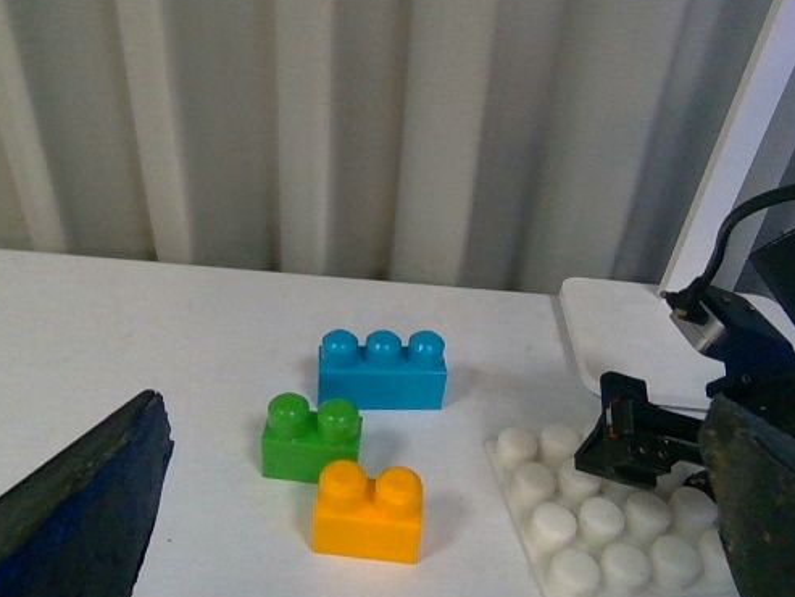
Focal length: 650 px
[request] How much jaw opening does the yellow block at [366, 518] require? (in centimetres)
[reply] 6 cm
